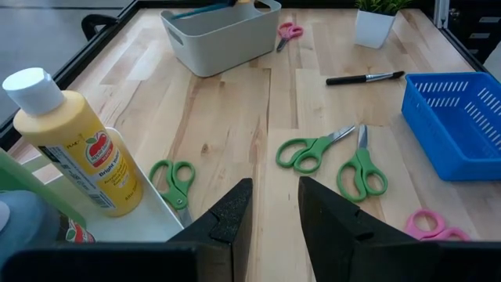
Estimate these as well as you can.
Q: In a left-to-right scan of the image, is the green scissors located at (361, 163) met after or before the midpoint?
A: after
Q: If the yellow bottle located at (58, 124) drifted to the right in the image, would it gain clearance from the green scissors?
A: no
